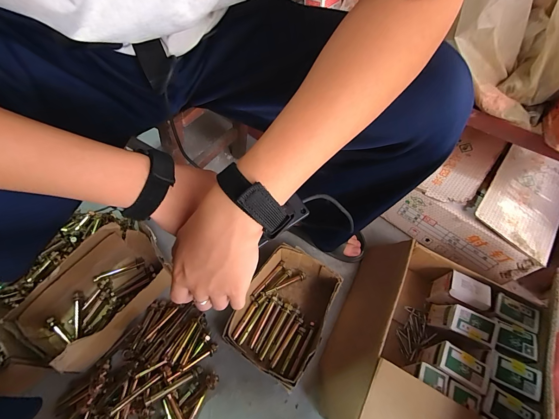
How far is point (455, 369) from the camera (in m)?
0.46
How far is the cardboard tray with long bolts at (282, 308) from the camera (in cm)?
54.6
